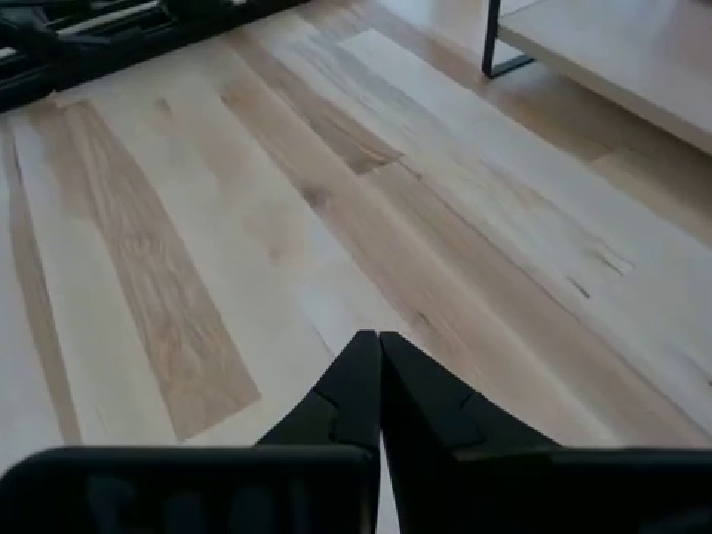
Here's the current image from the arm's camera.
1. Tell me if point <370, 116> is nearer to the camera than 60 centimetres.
yes
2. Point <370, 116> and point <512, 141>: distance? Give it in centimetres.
approximately 11.4 centimetres
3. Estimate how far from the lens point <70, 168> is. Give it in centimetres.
approximately 38.4 centimetres
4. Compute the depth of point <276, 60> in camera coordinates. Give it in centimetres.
approximately 46.5 centimetres
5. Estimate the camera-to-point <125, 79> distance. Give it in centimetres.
approximately 46.6 centimetres
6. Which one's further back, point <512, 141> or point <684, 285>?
point <512, 141>
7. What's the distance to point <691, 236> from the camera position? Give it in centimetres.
approximately 29.1 centimetres
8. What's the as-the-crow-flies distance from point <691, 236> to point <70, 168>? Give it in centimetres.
approximately 44.7 centimetres
